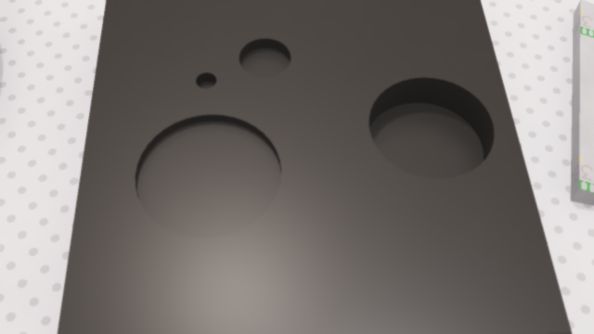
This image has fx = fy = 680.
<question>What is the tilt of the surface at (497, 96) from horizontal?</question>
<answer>Around 0 degrees.</answer>
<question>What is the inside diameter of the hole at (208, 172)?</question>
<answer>Around 2 inches.</answer>
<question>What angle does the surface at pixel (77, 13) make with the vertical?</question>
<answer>Around 90 degrees.</answer>
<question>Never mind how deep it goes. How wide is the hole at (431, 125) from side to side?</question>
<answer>Around 2 inches.</answer>
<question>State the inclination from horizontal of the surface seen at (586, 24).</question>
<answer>Around 10 degrees.</answer>
